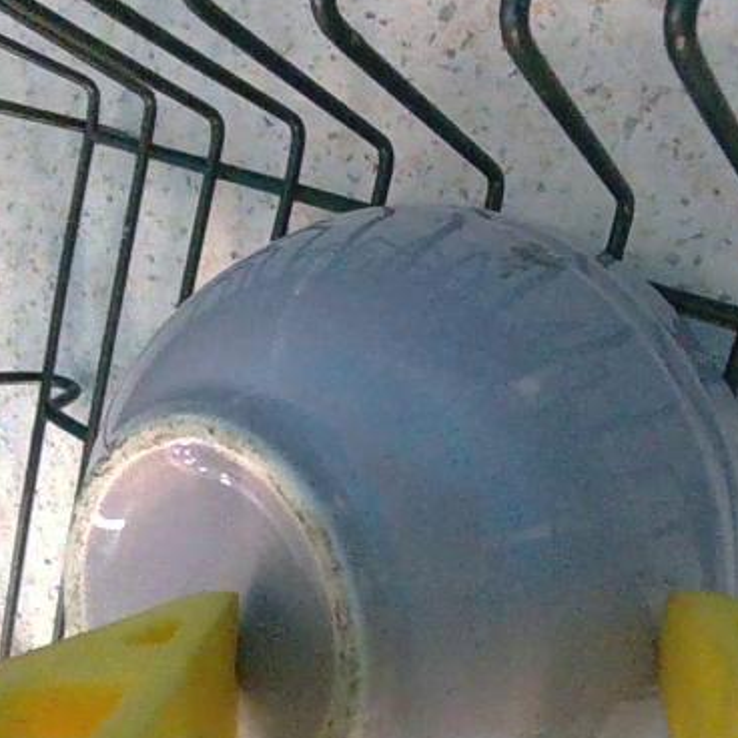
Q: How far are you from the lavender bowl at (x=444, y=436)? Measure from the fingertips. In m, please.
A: Around 0.025 m to the lavender bowl at (x=444, y=436).
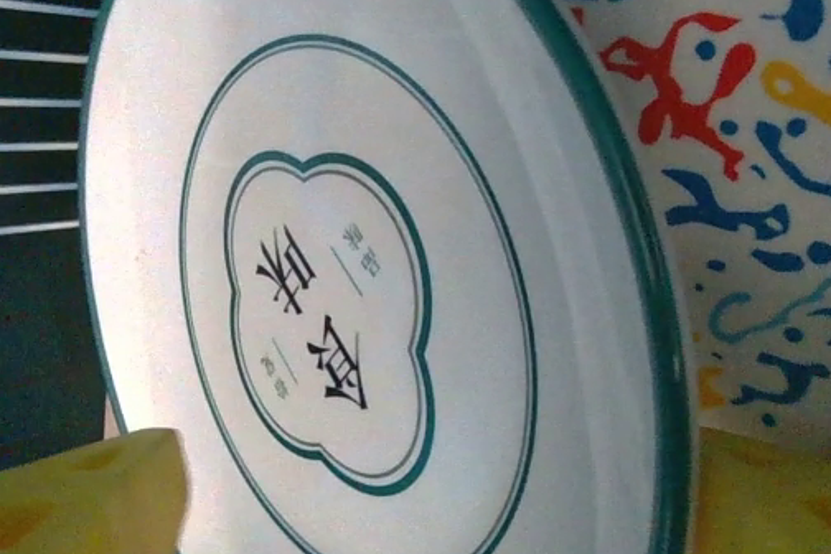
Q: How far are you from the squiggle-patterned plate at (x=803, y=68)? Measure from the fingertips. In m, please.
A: Around 0.075 m to the squiggle-patterned plate at (x=803, y=68).
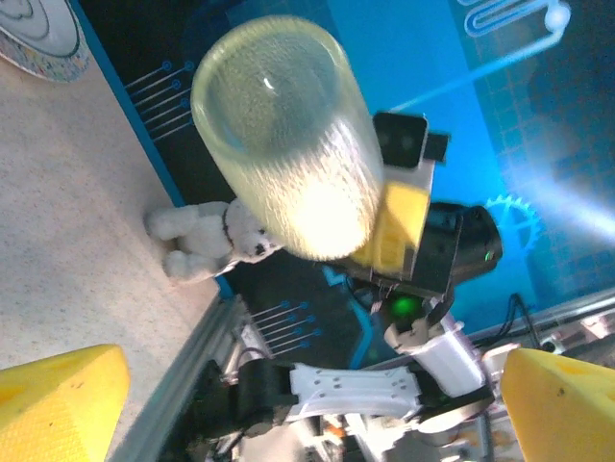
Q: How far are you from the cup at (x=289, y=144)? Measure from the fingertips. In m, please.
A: Around 0.076 m to the cup at (x=289, y=144).
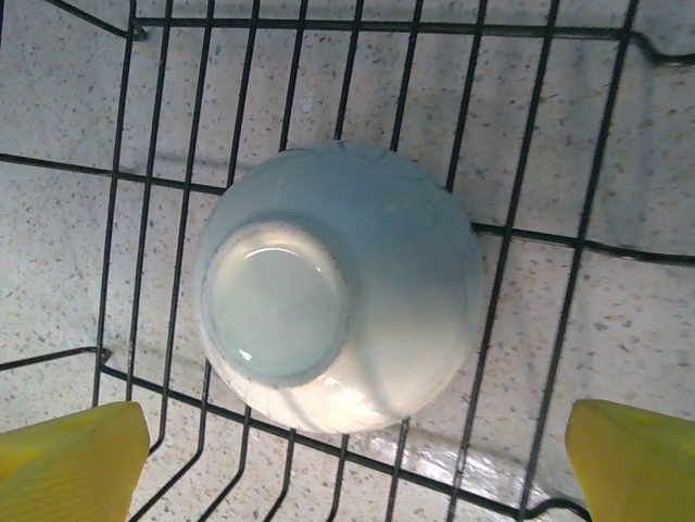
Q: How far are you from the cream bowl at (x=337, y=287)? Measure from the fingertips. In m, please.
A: Around 0.038 m to the cream bowl at (x=337, y=287).
